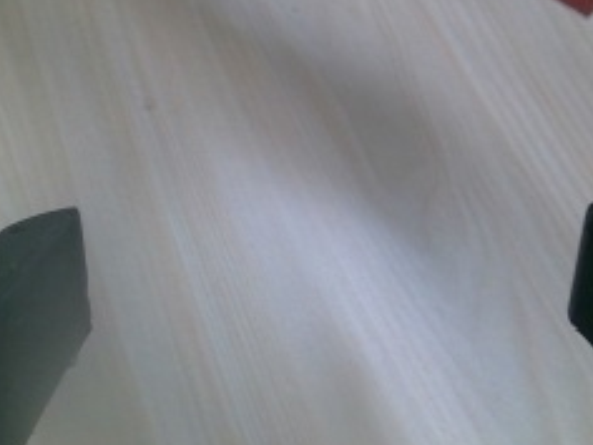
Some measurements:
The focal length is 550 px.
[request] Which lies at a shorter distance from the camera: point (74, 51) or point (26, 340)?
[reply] Point (26, 340).
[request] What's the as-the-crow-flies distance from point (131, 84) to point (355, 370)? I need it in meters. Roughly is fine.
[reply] Roughly 0.16m.
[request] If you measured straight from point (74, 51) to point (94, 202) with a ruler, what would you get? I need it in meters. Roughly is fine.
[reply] Roughly 0.08m.
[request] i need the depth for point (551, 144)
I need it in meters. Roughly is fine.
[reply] Roughly 0.24m.
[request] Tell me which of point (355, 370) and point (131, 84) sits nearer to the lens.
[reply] Point (355, 370).
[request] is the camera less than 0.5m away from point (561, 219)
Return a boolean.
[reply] True
